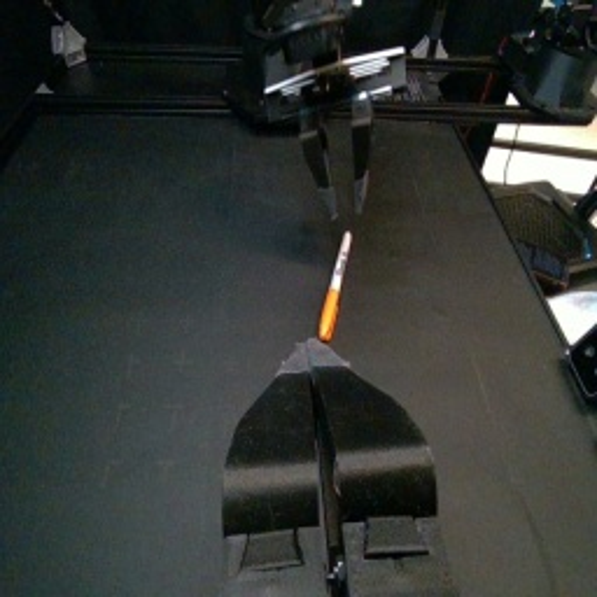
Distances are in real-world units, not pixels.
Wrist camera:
how far is it the spot at (73, 155) to the spot at (52, 420)
=> 13.9 inches
camera to the spot at (364, 348) distance pls
=> 15.7 inches
Report the depth value at the spot at (483, 551).
=> 11.8 inches
Depth to the spot at (47, 332), please.
=> 15.2 inches
